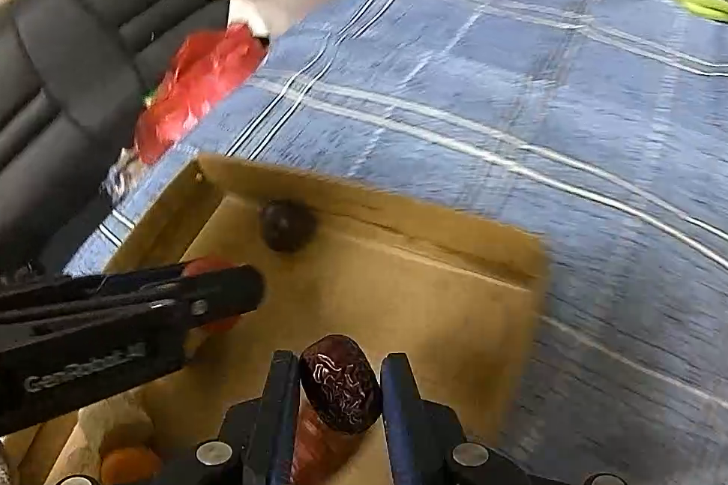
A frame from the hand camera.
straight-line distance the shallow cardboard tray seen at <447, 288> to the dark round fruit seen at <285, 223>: 8.7 centimeters
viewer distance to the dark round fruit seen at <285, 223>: 23.4 centimeters
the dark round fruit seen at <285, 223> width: 2.9 centimeters
